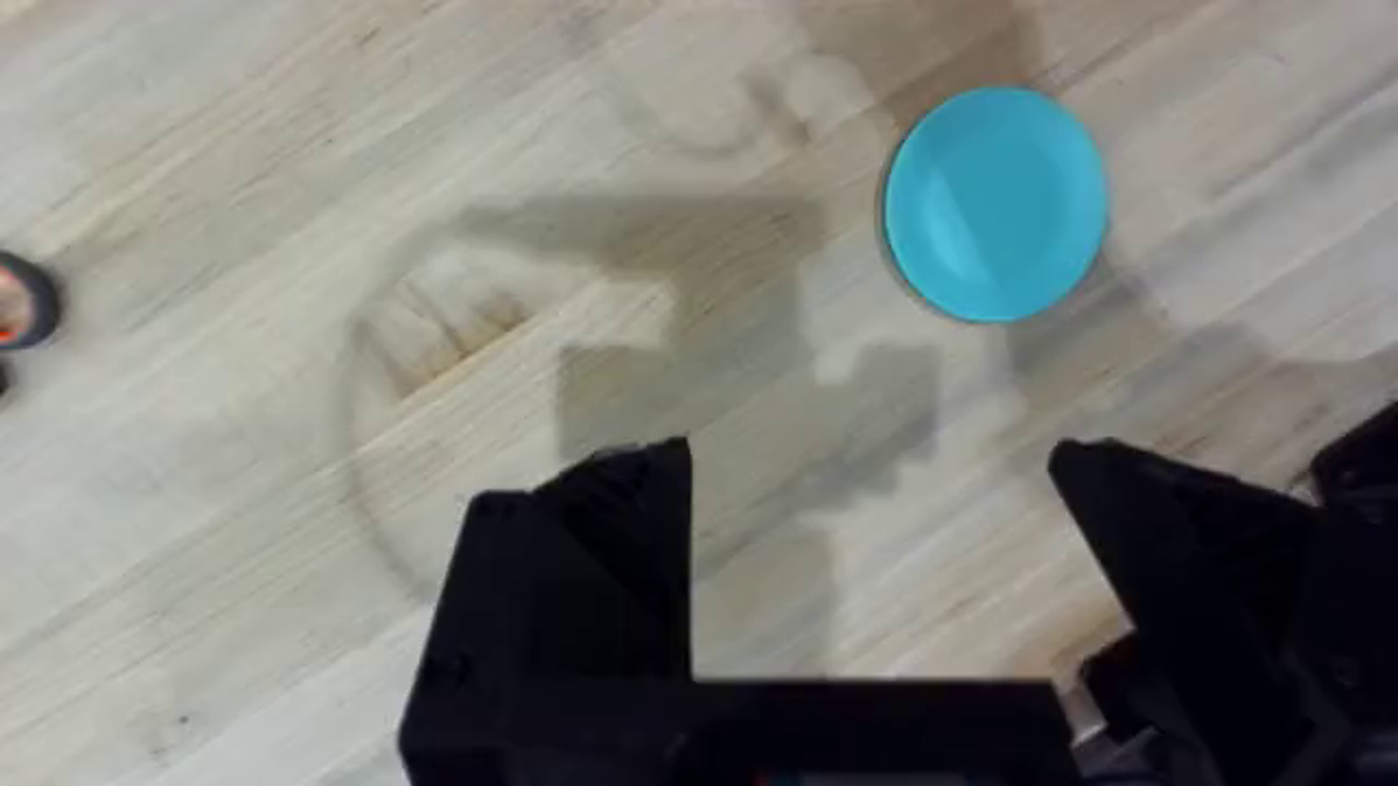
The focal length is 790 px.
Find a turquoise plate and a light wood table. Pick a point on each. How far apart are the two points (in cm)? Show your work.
Turquoise plate: pixel (999, 201), depth ≈ 39.8 cm
Light wood table: pixel (265, 199), depth ≈ 36.7 cm
Offset in the image plane ≈ 35.1 cm
Depth offset = 39.8 - 36.7 = 3.1 cm
Total distance = √(offset in the image plane² + depth offset²) = √(35.1² + 3.1²) = 35.2 cm
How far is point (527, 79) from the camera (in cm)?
37.3
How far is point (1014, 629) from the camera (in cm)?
43.1
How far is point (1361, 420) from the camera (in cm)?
43.9
